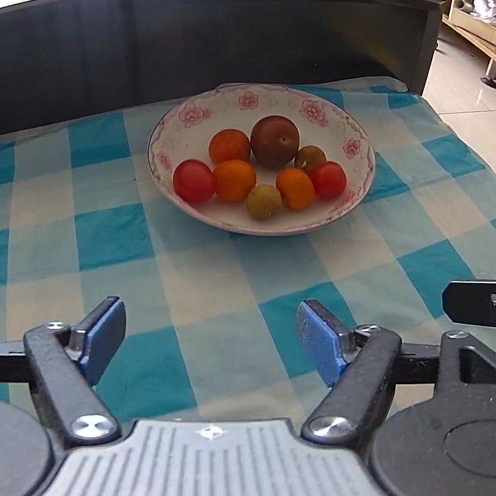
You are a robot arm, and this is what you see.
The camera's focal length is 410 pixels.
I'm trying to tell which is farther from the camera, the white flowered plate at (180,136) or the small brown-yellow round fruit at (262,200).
The white flowered plate, by depth.

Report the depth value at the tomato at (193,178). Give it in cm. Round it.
Looks like 29cm.

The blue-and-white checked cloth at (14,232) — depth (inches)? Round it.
Looks like 12in.

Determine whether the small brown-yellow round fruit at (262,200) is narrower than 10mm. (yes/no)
No.

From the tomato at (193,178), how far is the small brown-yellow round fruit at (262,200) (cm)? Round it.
About 5cm apart.

